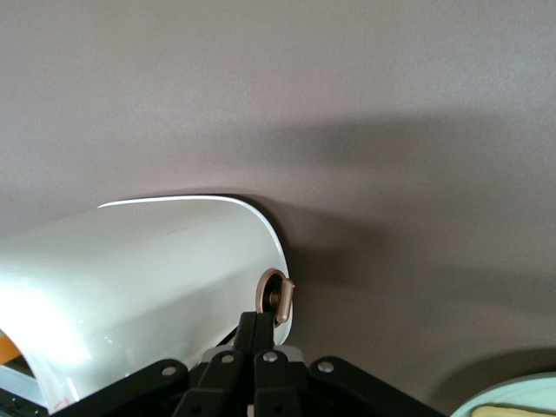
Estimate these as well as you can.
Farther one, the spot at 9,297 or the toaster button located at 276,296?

toaster button located at 276,296

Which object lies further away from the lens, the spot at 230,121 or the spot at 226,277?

spot at 230,121

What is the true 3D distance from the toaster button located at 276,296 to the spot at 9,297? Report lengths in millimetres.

144

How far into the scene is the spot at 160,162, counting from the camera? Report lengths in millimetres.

301

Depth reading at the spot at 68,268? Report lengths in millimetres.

153

